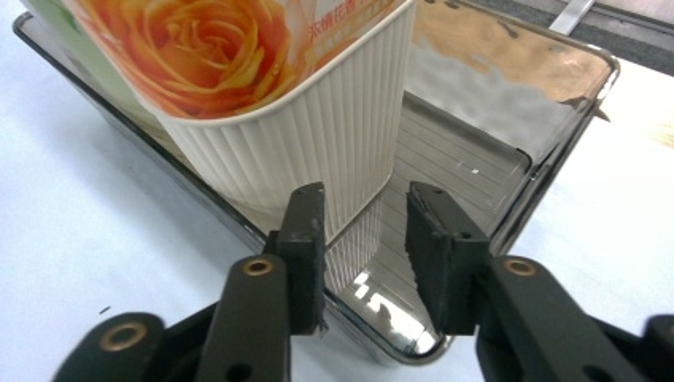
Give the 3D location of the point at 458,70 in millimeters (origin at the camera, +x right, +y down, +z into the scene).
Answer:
(72, -70, 202)

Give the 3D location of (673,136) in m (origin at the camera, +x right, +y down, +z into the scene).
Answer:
(0.232, -0.037, 0.237)

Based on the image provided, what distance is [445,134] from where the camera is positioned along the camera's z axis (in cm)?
22.2

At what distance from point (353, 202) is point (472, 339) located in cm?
8.7

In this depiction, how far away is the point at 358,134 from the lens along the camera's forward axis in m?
0.13

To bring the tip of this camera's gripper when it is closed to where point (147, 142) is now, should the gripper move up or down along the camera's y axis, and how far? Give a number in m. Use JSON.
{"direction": "up", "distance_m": 0.026}

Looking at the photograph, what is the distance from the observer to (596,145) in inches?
8.37

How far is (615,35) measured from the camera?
1164mm

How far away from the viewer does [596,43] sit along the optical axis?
1.16m

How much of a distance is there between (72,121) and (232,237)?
0.541 feet

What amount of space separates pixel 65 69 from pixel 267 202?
0.14 m

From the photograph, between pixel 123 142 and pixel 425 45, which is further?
pixel 123 142

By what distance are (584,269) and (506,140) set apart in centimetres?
8.3

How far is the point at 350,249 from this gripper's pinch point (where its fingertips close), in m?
0.08

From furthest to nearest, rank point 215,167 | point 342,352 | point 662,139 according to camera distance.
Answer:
point 662,139
point 342,352
point 215,167

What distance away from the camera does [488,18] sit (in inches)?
6.62

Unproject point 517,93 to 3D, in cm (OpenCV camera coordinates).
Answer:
(9.9, -5.3, 18.8)

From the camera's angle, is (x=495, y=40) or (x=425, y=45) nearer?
(x=495, y=40)

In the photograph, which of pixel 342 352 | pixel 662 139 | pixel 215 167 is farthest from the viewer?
pixel 662 139

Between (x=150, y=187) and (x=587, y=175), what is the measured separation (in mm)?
267

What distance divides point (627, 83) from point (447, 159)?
6.85 inches

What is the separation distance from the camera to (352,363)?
163mm

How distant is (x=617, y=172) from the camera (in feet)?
0.67

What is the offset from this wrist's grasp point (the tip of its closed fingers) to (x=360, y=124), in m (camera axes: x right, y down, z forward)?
(0.000, -0.030, 0.013)

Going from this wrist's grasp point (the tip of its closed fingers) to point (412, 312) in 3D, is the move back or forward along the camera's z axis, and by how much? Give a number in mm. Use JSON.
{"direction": "forward", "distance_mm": 58}

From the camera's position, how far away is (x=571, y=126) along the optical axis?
153 millimetres

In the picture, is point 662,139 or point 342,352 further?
point 662,139
